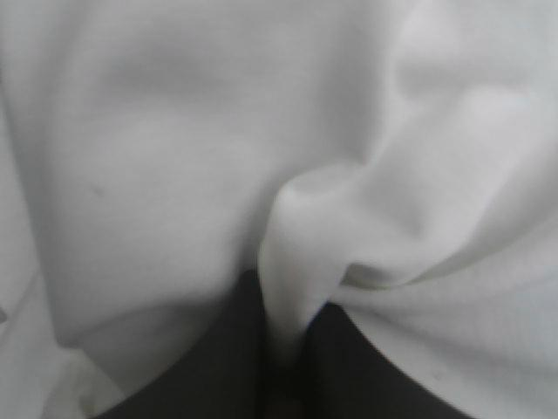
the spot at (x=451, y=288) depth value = 10.8 centimeters.
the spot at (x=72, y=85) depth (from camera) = 11.8 centimeters.
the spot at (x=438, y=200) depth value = 11.0 centimeters.
